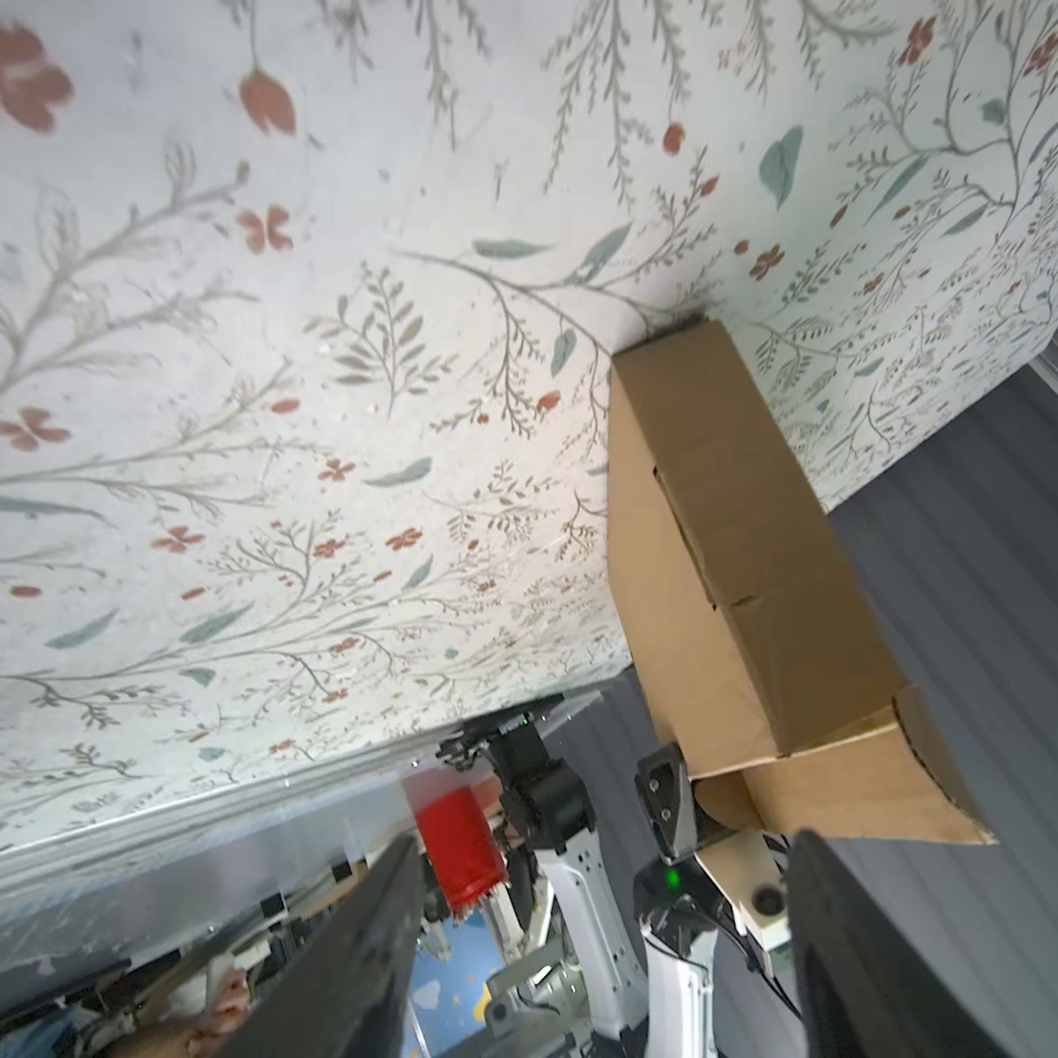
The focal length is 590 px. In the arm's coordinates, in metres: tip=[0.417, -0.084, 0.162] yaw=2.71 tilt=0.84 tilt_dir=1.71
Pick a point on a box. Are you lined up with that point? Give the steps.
Box: pixel (746, 549)
Where the gripper would land, going straight down: (284, 259)
Error right in the image ≈ 0.093 m
Error up in the image ≈ -0.092 m
Image right, in the arm's axes = (cos(yaw), sin(yaw)) = (cos(2.71), sin(2.71)) = (-0.908, 0.418)
Image up, in the arm's axes = (-sin(yaw), cos(yaw)) = (-0.418, -0.908)
Move = error right * image right + error up * image up = 0.093 * (-0.908, 0.418) + (-0.092) * (-0.418, -0.908) = (-0.046, 0.122) m
New position = tip + move = (0.417, -0.084) + (-0.046, 0.122) = (0.371, 0.038) m
Distance to move = sqrt((-0.046)^2 + 0.122^2) = 0.130 m
Lined up (within 0.02 m)? 0.130 >= 0.02, so no
